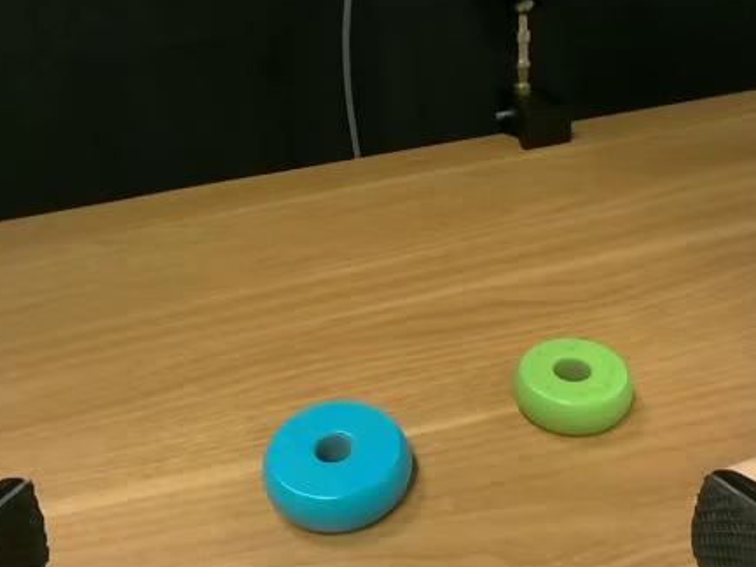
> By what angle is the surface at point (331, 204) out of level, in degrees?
approximately 0°
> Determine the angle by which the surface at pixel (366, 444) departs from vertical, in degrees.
approximately 87°
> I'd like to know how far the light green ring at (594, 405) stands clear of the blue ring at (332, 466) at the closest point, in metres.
approximately 0.059 meters
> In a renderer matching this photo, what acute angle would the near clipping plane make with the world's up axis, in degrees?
approximately 32°
